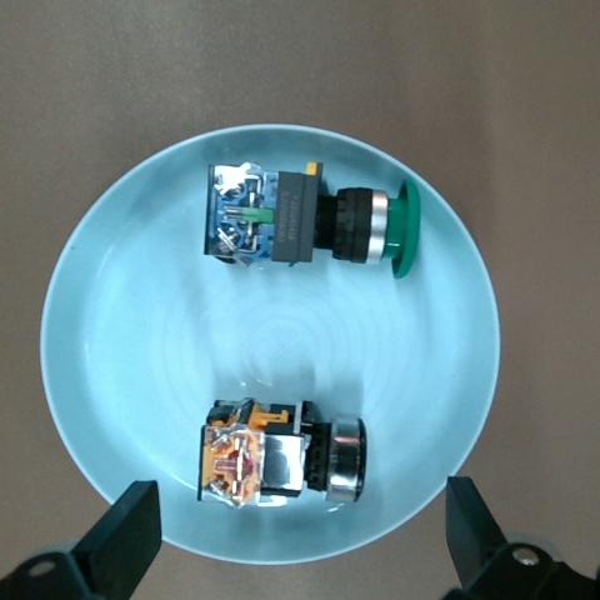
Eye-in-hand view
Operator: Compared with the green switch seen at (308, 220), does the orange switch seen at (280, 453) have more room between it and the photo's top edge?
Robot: yes
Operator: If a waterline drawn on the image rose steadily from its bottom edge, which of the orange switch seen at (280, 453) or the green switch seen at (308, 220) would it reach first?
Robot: the orange switch
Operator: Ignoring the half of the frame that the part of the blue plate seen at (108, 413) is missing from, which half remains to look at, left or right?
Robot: left
